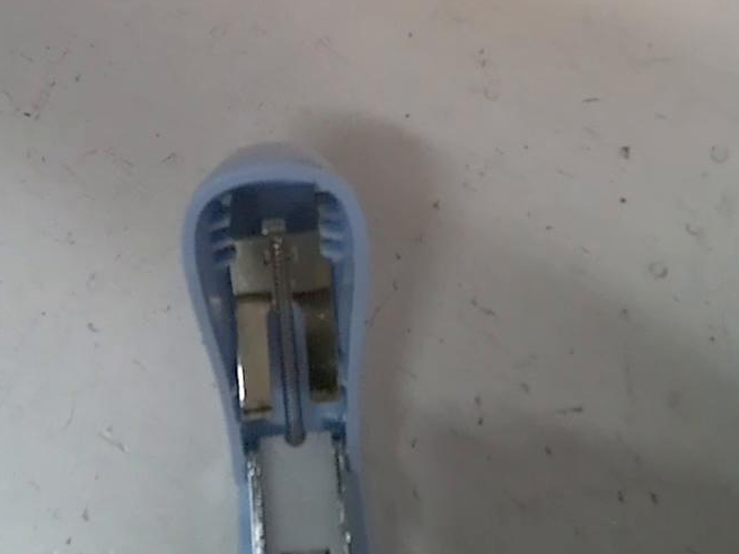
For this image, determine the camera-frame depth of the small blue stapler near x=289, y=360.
129 mm
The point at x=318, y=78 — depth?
168 mm
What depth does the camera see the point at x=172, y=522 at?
151 mm
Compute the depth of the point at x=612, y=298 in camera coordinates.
163 mm
